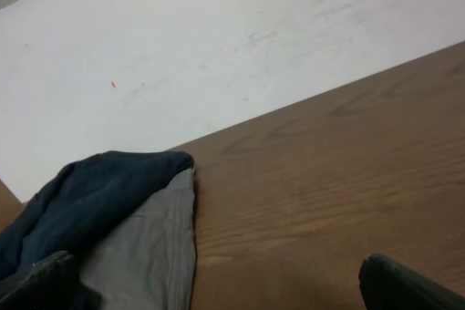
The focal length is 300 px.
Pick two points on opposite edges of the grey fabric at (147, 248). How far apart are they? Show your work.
Actual size ≈ 10.9 cm
Edges: (95, 248), (194, 248)
Size in pixels = 194 − 95 = 99 px
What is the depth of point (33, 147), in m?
0.632
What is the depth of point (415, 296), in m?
0.072
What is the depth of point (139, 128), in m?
0.619
